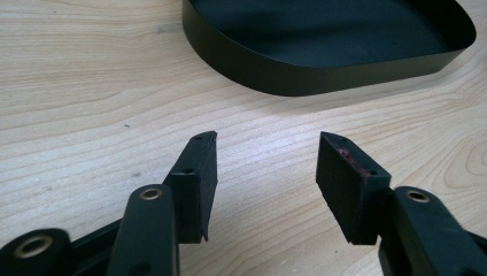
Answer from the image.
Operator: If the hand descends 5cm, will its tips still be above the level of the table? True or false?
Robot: false
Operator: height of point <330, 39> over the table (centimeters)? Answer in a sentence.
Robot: Its height is 0.0cm.
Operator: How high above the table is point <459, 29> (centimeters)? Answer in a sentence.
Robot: Its height is 1.9cm.
